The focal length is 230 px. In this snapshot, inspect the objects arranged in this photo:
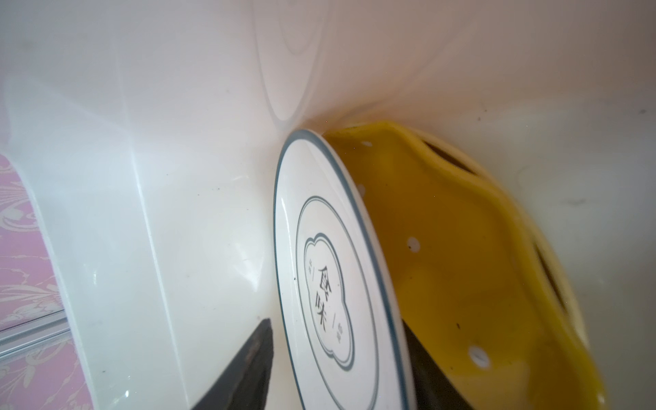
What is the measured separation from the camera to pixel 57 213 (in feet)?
0.442

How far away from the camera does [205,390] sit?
0.607 ft

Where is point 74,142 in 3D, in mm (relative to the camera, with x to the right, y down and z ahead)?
(-147, -31, 132)

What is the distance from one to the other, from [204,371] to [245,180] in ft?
0.488

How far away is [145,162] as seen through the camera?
152 mm

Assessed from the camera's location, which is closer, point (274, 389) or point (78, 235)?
point (78, 235)

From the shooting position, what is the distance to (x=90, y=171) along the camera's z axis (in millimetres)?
138

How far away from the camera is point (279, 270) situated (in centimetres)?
19.6

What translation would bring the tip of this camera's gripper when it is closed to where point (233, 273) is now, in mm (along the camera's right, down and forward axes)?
(-82, 8, 104)

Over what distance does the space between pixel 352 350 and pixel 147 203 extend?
0.157m

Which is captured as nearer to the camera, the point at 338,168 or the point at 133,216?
the point at 338,168

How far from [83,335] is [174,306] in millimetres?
49

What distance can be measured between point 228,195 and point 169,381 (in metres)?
0.137

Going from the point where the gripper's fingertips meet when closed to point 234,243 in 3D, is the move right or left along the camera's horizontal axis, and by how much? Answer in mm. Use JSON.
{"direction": "left", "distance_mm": 80}

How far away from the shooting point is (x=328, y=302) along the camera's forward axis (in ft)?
0.380

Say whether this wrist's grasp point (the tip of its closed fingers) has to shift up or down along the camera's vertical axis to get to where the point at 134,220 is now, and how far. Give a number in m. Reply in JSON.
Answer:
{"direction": "up", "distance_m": 0.038}

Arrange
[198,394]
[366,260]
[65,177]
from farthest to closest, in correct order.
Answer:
[198,394], [65,177], [366,260]

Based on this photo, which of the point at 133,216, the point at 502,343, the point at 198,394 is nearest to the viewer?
the point at 502,343

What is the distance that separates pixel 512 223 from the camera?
77 mm

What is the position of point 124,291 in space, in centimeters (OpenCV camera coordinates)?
(-14.1, 5.9, 15.8)

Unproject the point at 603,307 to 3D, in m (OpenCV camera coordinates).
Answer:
(0.105, 0.039, 0.088)

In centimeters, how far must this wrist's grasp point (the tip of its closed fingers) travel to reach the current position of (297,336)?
9.5

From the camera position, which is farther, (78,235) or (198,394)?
(198,394)

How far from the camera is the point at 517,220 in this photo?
7.6 cm

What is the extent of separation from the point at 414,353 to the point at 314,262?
6.5 centimetres

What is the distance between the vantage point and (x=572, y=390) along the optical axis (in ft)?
0.232

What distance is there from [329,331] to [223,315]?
121 millimetres
